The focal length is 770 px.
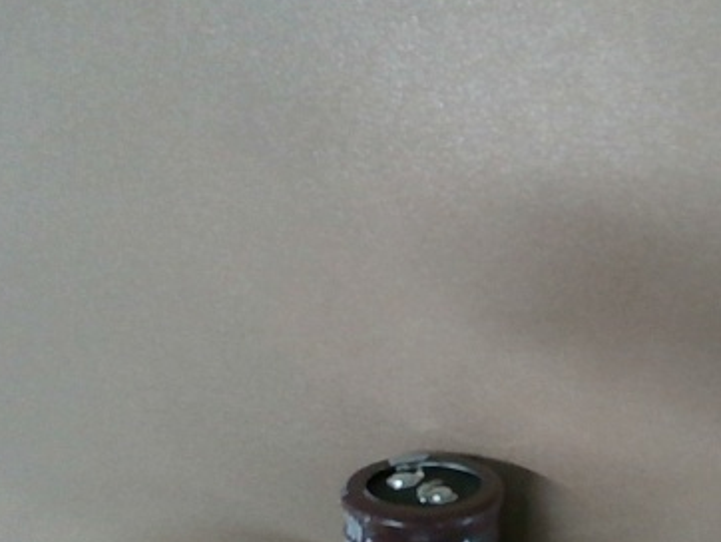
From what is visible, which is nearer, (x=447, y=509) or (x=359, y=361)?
(x=447, y=509)

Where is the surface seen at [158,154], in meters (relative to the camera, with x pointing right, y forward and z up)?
(-0.043, 0.177, 0.025)

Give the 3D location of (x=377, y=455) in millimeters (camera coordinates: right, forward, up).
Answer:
(4, 164, -39)

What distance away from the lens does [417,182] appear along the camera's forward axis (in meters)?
0.153

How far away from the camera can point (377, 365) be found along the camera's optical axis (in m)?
0.161

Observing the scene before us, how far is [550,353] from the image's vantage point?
0.478 ft

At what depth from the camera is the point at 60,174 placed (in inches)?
7.45

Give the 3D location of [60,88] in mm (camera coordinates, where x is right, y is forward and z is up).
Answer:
(-65, 186, 40)

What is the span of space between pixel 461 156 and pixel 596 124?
0.086 feet

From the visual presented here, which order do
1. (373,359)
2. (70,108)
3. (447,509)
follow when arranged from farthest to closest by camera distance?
1. (70,108)
2. (373,359)
3. (447,509)

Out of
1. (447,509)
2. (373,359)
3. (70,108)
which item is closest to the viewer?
(447,509)

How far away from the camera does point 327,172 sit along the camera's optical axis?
0.528 ft

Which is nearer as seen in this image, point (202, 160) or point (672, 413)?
point (672, 413)

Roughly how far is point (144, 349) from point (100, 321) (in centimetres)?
1.3

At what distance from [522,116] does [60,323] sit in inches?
4.77

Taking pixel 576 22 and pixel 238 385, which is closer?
pixel 576 22

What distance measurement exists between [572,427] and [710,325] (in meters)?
0.033

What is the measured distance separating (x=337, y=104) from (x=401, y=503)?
0.078 meters

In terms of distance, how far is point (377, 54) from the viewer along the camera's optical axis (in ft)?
0.503

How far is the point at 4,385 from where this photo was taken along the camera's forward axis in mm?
206

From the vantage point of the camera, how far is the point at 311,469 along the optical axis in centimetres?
17.1

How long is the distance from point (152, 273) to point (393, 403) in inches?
2.48

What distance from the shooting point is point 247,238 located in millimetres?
171
